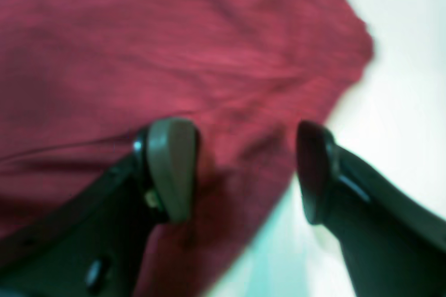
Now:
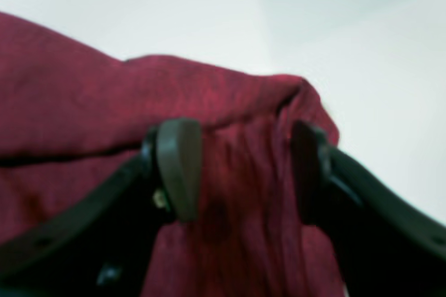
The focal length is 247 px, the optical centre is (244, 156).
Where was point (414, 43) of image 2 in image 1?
out of view
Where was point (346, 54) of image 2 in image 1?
out of view
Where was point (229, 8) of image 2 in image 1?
[390, 17]
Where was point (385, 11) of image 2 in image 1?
out of view
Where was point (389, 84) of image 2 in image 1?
out of view
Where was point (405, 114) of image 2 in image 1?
out of view
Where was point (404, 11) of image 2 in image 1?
out of view
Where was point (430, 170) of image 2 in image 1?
out of view
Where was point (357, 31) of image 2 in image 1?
out of view
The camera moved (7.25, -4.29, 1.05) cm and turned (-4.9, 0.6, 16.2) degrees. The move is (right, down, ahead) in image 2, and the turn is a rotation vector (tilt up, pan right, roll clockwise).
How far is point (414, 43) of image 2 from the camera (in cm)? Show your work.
Same point in image 1: out of view, so can't triangulate
Depth by eye ≈ 14.6 cm
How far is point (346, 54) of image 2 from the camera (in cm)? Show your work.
Same point in image 1: out of view, so can't triangulate
Depth by eye ≈ 14.1 cm
